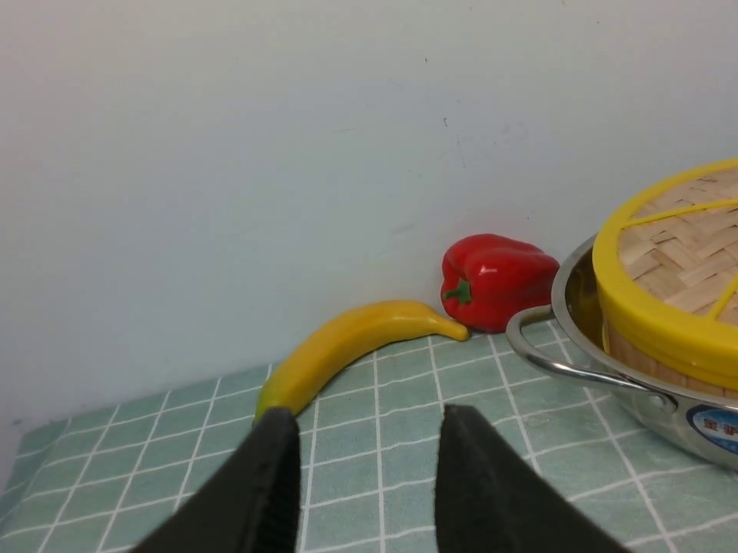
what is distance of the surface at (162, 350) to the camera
0.591 meters.
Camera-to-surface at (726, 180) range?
It's about 0.412 meters away.
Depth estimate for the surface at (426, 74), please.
Estimated at 0.500 meters.
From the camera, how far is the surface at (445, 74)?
The surface at (445, 74) sits about 0.500 meters away.
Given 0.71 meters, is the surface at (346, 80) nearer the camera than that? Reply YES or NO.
YES
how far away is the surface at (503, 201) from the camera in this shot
About 0.542 meters from the camera.
